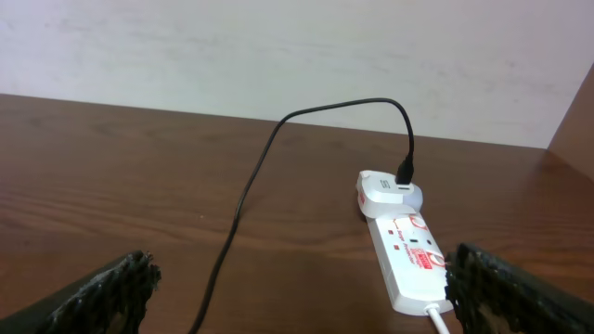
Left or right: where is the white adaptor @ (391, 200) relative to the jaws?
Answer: Right.
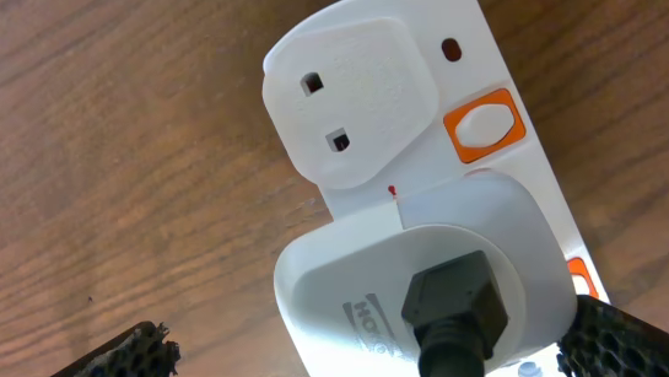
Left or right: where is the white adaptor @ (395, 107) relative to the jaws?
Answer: Right.
